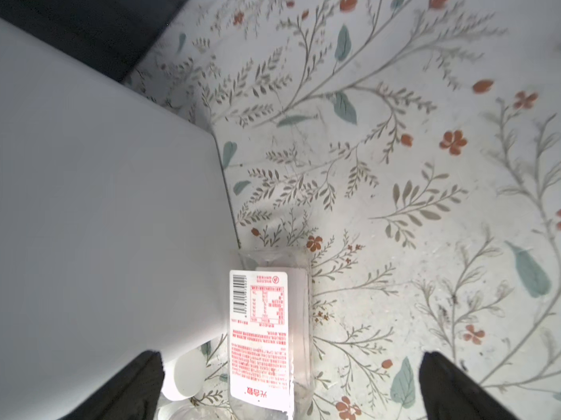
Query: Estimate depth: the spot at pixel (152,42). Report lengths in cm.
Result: 39.7
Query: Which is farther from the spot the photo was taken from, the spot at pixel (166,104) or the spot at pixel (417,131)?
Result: spot at pixel (166,104)
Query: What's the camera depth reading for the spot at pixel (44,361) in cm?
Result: 12.1
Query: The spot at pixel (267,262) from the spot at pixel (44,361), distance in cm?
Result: 16.0
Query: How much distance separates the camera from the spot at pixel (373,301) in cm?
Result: 20.5
